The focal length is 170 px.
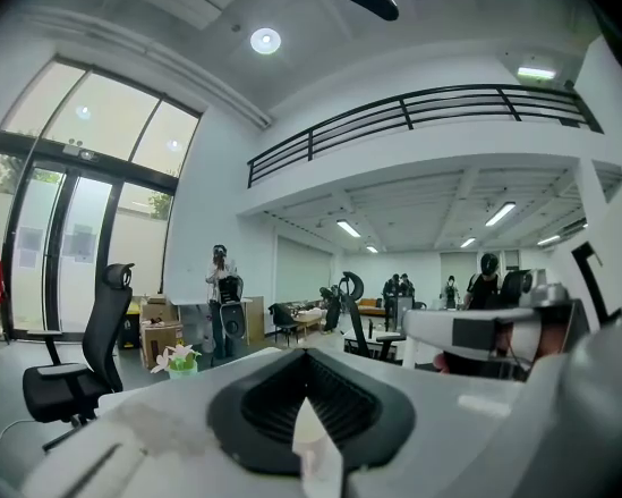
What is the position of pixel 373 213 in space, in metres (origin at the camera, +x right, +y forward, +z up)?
(1.329, 3.544, 0.756)

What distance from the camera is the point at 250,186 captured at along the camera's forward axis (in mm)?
3369

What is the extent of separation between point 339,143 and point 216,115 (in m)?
2.79

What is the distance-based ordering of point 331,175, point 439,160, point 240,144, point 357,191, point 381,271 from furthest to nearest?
point 381,271 → point 240,144 → point 357,191 → point 331,175 → point 439,160

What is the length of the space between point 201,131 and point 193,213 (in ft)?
5.71

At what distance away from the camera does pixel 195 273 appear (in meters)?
2.42

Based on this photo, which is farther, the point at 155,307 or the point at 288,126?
the point at 288,126

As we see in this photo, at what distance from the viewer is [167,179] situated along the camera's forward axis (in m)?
2.26

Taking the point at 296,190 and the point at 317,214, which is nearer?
the point at 296,190

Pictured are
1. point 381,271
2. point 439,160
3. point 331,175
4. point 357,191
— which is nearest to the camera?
point 439,160

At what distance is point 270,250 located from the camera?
149.75 inches

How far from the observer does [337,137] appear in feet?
7.83

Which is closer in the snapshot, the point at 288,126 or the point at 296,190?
the point at 296,190

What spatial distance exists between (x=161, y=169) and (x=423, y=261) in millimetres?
6883

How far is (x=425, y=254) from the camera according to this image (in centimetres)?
492.6

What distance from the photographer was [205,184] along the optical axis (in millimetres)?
2689

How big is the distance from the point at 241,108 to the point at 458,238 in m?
6.53

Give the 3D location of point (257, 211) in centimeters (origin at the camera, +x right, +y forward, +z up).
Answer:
(-98.3, 306.4, 70.7)

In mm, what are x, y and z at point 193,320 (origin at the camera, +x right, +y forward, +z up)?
(-1704, 2030, -1025)

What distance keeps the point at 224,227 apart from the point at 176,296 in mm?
1474

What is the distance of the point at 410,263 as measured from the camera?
16.689 feet

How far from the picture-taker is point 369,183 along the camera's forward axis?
2.37 metres

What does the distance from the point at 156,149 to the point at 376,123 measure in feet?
11.60
